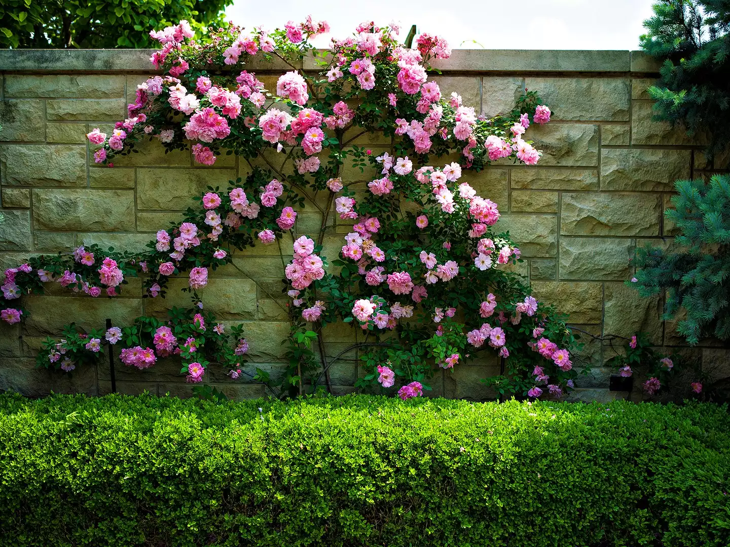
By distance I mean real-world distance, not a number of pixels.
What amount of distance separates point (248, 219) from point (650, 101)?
222cm

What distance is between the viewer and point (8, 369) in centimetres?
357

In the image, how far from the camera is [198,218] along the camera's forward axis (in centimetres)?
334

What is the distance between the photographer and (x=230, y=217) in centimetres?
327

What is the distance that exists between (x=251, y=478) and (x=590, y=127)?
2416 millimetres

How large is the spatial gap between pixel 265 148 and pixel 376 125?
61 cm

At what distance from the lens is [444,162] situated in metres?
3.31

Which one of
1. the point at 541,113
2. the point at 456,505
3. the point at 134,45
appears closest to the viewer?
the point at 456,505

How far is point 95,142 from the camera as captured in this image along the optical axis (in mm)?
3260

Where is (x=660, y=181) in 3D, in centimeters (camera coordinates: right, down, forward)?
(157, -49, 319)

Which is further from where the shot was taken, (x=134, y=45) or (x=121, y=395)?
(x=134, y=45)

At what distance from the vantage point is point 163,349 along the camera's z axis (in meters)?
3.32

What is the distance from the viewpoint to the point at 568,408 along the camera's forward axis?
2.74 metres

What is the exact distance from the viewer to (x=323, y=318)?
10.8ft

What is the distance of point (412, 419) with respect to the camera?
2.53 m

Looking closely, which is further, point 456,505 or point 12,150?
point 12,150

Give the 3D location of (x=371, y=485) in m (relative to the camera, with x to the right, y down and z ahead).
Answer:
(0.03, 0.81, 2.36)

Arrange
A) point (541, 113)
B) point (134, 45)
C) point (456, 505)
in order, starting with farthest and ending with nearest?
1. point (134, 45)
2. point (541, 113)
3. point (456, 505)

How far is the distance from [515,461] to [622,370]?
4.09 feet

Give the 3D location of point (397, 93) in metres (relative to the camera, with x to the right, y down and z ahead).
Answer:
(0.17, -0.95, 3.23)

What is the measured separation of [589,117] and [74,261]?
9.52 feet

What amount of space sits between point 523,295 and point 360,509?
146cm
